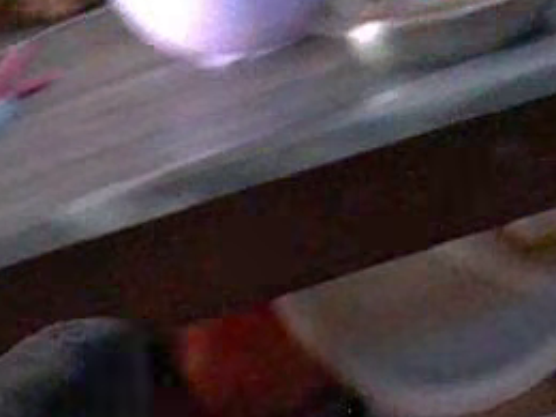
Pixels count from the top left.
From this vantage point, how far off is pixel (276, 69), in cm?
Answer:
46.7 centimetres
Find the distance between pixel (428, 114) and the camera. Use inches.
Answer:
15.3 inches
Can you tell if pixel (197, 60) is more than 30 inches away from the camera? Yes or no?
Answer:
No
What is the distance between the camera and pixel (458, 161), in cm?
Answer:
40.0 centimetres
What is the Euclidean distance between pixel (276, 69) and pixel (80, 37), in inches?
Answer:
9.0 inches
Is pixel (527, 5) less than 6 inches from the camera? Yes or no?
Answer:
No
